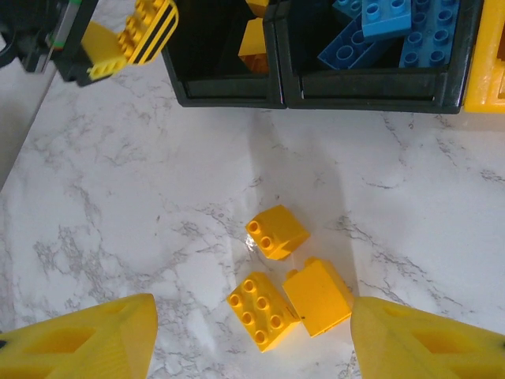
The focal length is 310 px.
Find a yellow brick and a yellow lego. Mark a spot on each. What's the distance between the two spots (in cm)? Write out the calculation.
Yellow brick: pixel (278, 233), depth ≈ 22.6 cm
Yellow lego: pixel (262, 309), depth ≈ 21.9 cm
Offset across the image ≈ 5.5 cm
Depth offset = 22.6 - 21.9 = 0.7 cm
Total distance = √(offset across the image² + depth offset²) = √(5.5² + 0.7²) = 5.5 cm
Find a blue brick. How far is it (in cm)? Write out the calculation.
Position in the image: (387, 17)
Edges: (362, 20), (411, 20)
Apparent size = 411 - 362 = 49 px
Physical size ≈ 3.2 cm
Depth = focal length × physical size / apparent size = 310 × 3.2 / 49 = 20.2 cm
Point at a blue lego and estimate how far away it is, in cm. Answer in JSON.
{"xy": [348, 51], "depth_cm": 24.5}
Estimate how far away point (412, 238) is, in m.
0.209
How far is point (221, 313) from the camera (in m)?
0.260
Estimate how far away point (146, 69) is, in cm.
41.0
